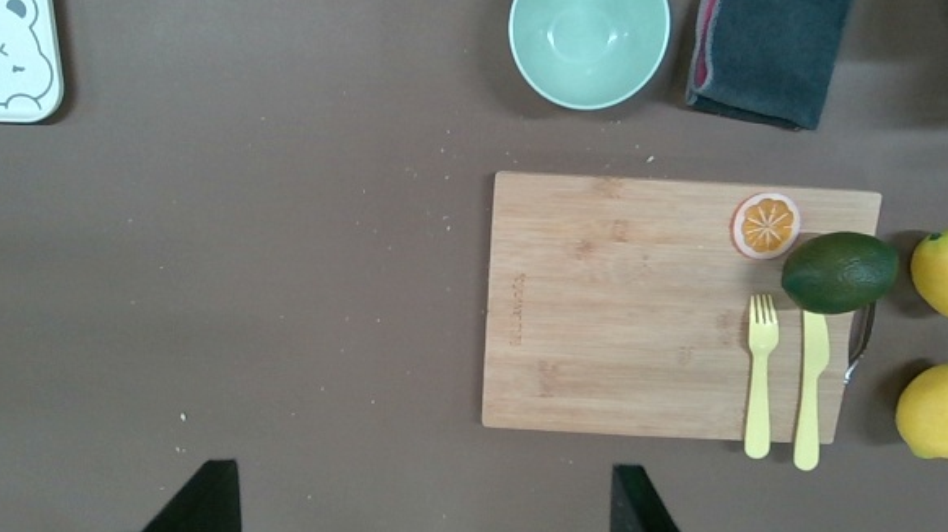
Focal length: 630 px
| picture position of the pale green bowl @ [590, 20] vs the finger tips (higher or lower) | higher |
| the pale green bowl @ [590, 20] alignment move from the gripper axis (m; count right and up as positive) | [+0.108, +0.203] |
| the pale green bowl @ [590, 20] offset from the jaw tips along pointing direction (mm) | 364 |
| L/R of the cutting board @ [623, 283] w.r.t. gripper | right |
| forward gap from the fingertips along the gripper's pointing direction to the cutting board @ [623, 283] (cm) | 38.8 |
